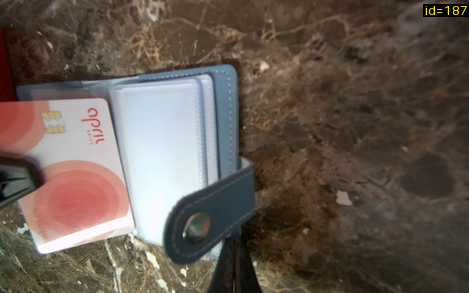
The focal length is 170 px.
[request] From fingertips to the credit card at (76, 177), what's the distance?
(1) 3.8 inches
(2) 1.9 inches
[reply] 1
